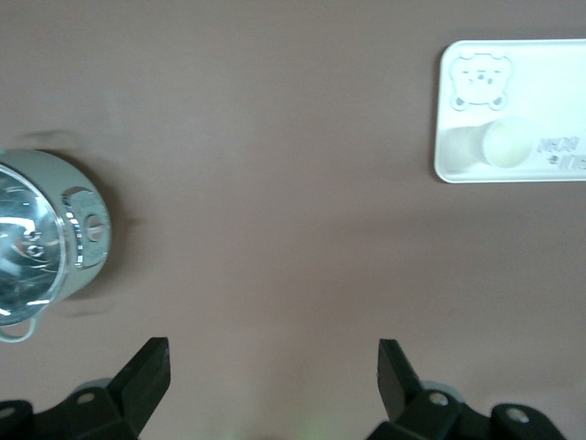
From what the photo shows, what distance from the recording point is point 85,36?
0.546 m

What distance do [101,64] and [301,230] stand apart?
41.7cm

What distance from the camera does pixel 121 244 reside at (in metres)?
0.617

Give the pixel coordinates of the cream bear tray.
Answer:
[549, 73]

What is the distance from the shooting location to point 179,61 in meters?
0.556

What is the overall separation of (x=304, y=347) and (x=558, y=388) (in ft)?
1.678

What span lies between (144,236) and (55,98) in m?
0.260

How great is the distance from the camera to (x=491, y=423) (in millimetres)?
100

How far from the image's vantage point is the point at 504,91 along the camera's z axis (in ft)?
1.878

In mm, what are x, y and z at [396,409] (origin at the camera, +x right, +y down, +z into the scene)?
(36, 67, 128)

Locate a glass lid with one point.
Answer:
[41,239]

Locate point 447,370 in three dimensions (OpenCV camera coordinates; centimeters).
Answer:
(29.2, 28.4, 68.1)

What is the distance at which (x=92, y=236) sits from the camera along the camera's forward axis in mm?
516

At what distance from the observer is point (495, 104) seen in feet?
1.891

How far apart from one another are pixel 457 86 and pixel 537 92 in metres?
0.133

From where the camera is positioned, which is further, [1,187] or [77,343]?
[77,343]

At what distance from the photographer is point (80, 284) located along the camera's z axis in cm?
54.5

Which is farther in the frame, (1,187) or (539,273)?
(539,273)
